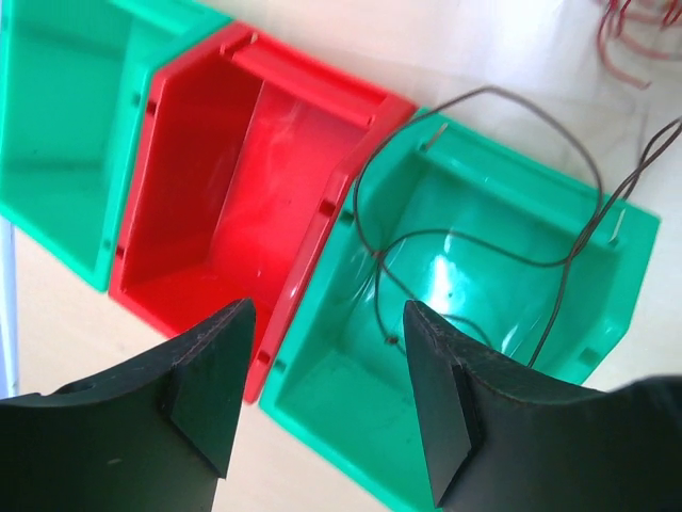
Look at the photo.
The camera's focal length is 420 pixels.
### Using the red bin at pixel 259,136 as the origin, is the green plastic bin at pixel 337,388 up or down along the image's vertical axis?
Down.

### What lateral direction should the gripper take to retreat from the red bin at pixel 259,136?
Right.

